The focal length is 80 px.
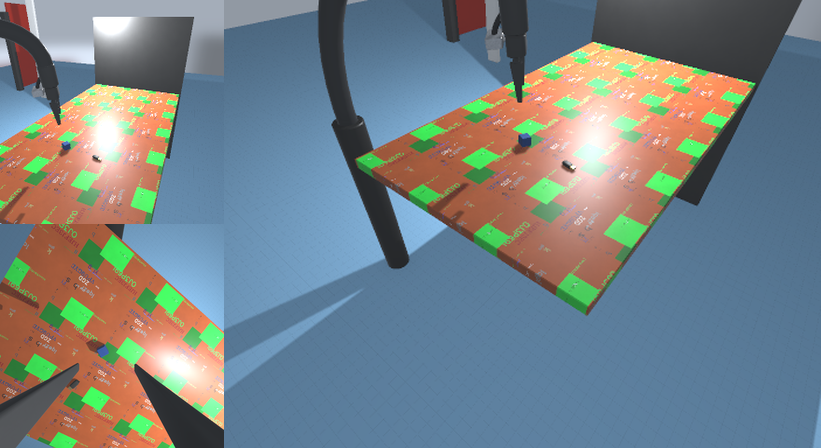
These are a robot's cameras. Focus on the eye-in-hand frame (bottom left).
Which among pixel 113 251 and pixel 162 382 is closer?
pixel 113 251

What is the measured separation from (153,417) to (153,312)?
1.319ft

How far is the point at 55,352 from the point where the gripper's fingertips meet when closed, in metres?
0.220

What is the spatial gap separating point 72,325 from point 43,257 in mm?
203

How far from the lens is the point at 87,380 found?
27.1 centimetres

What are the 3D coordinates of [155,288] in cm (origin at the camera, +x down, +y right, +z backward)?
(-15.2, 13.9, -25.1)

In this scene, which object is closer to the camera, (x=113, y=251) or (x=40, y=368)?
(x=113, y=251)

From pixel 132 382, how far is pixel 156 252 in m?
1.239

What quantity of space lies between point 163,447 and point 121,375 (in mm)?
379

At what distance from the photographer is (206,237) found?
0.837 metres

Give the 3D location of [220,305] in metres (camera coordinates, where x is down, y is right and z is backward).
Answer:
(-0.363, 1.301, -0.938)

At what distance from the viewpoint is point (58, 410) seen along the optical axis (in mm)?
277

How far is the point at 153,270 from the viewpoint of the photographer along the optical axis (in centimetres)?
24.4

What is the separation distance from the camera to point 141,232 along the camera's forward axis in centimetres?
79.0

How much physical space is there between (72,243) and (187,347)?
19.53 inches

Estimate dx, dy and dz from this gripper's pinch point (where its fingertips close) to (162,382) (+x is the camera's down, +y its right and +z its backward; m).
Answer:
(0.127, 0.198, -0.172)

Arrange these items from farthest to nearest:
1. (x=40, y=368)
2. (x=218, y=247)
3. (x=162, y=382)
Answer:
(x=218, y=247) → (x=162, y=382) → (x=40, y=368)

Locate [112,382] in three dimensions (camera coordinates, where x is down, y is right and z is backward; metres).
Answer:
(0.165, 0.002, -0.278)

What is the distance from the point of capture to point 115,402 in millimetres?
288

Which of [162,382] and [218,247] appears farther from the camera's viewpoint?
[218,247]

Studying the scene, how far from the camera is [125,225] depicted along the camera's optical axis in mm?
774

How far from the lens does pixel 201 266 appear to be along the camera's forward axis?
0.870 meters

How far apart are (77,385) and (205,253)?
5.519ft

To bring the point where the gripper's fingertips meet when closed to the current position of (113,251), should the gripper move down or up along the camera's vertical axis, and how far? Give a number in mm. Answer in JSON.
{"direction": "up", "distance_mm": 297}

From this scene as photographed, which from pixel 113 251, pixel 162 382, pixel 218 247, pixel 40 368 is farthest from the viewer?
pixel 218 247

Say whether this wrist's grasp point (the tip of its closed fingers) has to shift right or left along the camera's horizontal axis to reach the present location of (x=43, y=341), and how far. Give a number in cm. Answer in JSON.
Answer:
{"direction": "left", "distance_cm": 20.7}

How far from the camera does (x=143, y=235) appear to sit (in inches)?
31.28
